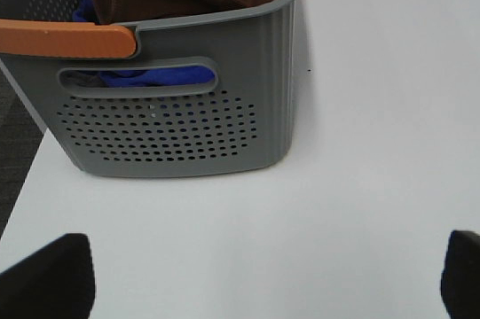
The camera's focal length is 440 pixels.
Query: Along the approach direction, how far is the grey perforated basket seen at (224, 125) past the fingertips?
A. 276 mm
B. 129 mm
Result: A
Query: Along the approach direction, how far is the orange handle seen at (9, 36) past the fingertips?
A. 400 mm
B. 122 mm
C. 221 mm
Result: C
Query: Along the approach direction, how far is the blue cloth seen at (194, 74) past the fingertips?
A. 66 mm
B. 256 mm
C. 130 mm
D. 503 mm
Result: B
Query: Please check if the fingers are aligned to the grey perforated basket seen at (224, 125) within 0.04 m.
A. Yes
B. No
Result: B
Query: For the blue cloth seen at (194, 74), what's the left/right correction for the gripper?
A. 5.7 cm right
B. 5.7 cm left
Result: B
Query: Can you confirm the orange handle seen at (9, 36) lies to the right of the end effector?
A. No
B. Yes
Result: A
